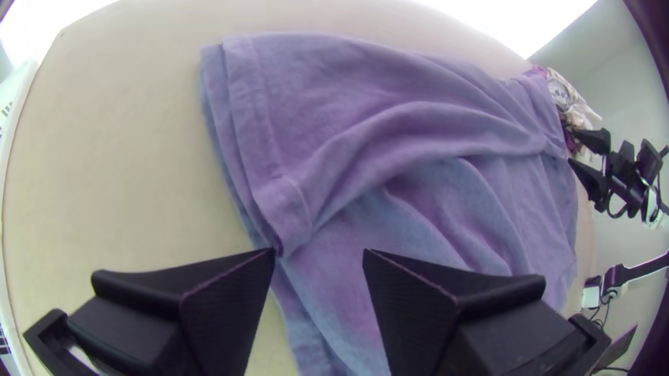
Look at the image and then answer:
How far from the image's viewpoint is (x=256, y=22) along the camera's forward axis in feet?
0.574

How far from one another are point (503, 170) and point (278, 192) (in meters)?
0.218

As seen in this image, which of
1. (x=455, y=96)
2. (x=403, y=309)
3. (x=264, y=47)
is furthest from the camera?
(x=455, y=96)

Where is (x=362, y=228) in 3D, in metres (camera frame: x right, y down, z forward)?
(0.026, 0.020, 0.136)

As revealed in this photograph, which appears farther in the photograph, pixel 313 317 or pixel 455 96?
pixel 455 96

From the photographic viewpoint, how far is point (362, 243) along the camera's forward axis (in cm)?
13.4

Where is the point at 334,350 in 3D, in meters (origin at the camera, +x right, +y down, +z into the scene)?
(0.009, 0.090, 0.116)

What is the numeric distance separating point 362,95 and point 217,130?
10.0 centimetres

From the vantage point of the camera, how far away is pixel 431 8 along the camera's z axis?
11.32 inches

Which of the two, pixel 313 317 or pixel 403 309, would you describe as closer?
pixel 403 309

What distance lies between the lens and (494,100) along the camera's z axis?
212 mm

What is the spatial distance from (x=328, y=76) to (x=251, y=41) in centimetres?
6.1

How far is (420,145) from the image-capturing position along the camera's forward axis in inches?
5.99

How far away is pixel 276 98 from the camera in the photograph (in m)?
0.136

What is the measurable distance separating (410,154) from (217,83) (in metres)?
0.134

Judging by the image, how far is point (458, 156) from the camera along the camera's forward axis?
16.5 centimetres

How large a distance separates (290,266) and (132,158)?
122mm

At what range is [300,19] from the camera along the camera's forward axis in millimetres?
189

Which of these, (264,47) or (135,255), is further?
(264,47)

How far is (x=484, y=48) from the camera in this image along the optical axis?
1.007 feet

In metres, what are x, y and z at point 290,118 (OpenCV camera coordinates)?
(-0.016, -0.044, 0.137)

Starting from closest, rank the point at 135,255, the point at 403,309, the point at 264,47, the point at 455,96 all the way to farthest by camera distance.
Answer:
the point at 403,309, the point at 135,255, the point at 264,47, the point at 455,96
